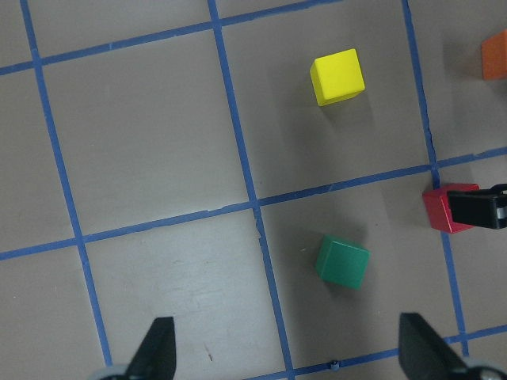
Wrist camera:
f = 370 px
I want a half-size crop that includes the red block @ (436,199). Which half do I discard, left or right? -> left
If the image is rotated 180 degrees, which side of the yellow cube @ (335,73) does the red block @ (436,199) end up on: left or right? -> left
